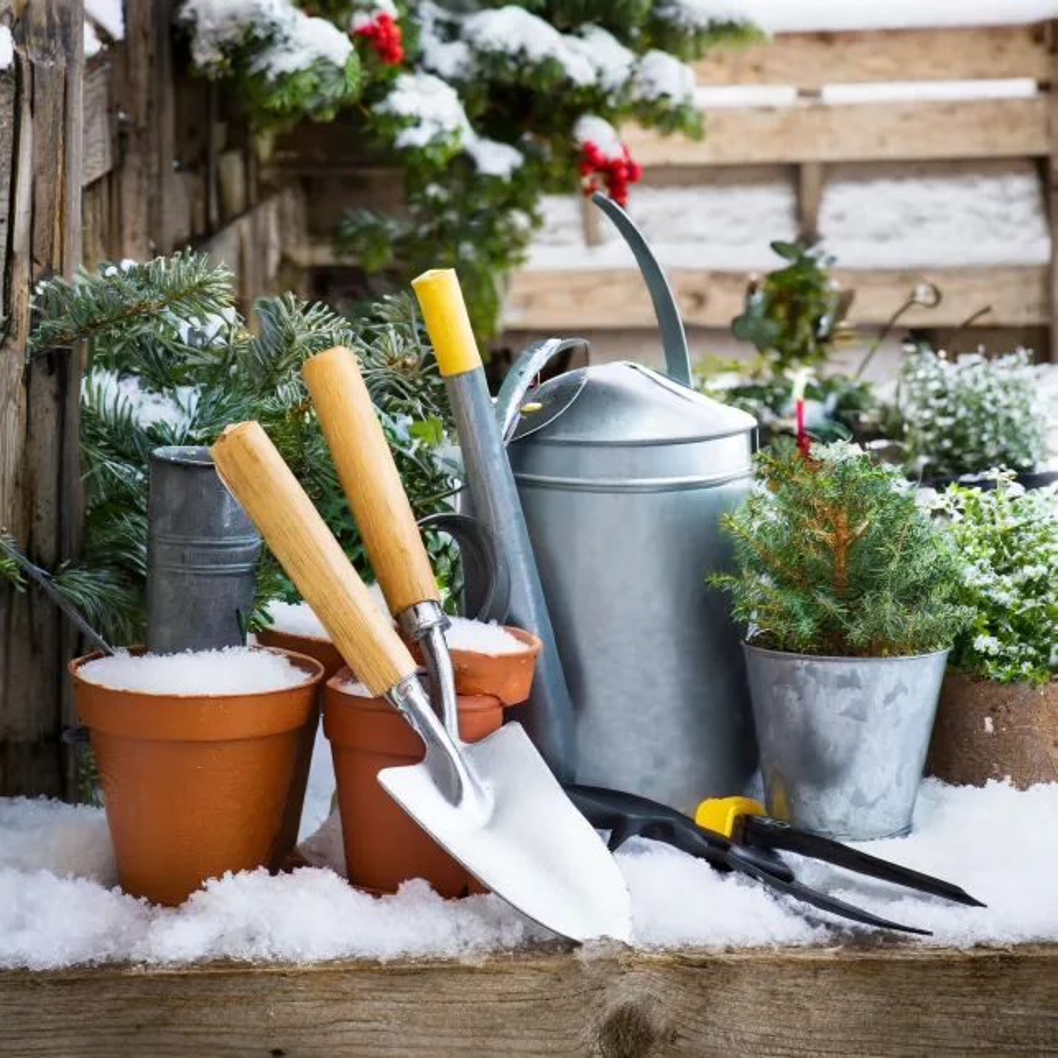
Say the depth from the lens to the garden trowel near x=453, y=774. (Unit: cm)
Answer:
Roughly 92.5 cm
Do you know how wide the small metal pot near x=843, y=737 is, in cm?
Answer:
Roughly 10.0 cm
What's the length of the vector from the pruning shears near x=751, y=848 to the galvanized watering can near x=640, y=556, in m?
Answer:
Roughly 0.174 m
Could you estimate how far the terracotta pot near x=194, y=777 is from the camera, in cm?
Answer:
Roughly 93.0 cm
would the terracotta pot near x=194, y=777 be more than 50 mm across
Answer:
Yes
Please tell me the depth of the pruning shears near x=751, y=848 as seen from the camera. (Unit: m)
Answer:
Roughly 0.978 m
